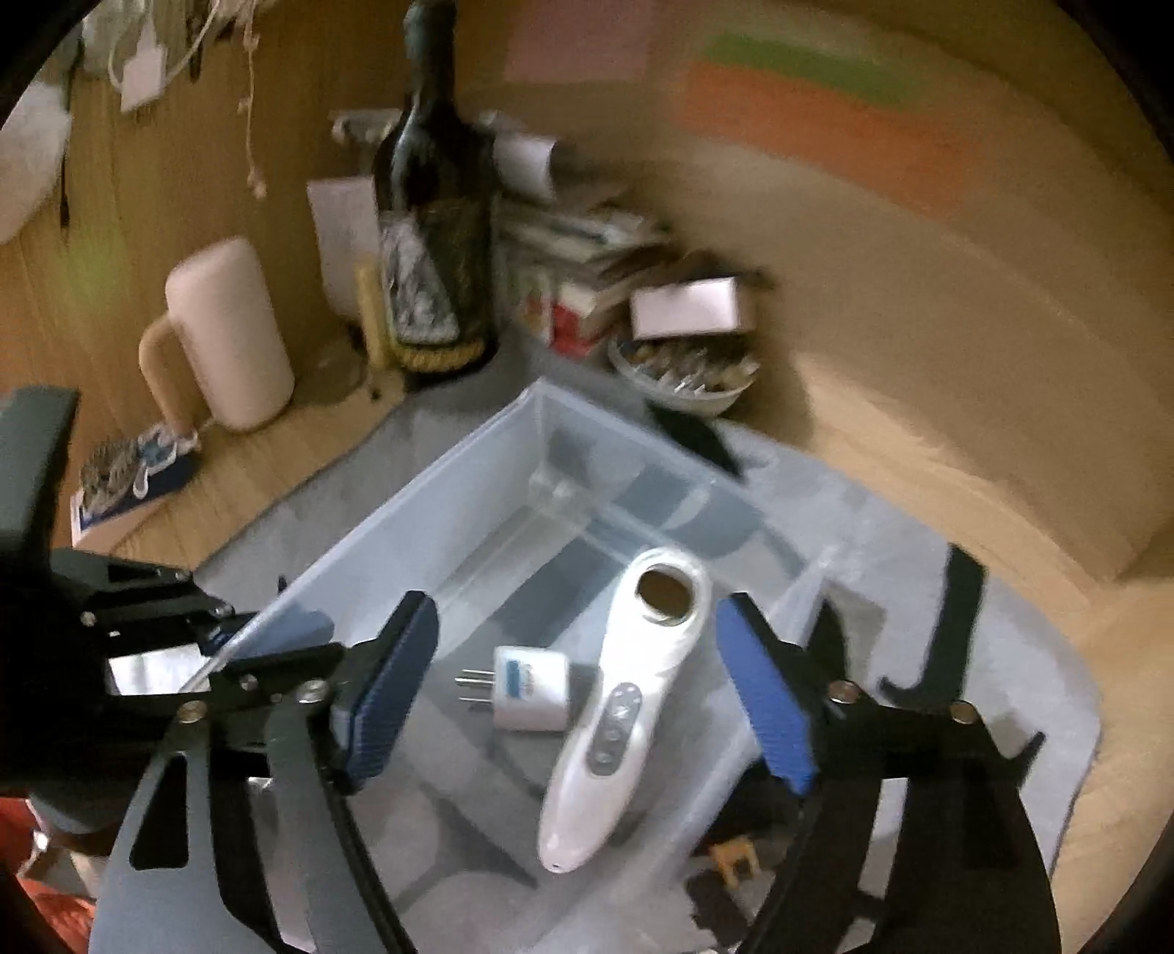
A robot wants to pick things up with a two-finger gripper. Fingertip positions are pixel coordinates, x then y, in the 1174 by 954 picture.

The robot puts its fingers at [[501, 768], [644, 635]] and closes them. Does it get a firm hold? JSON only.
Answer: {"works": false, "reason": "finger_hits_object"}

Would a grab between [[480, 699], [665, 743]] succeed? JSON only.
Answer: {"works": true}

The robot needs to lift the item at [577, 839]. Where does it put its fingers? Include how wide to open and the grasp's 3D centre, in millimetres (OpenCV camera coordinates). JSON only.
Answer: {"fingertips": [[486, 658], [671, 738]], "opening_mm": 90, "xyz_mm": [1, 93, 182]}

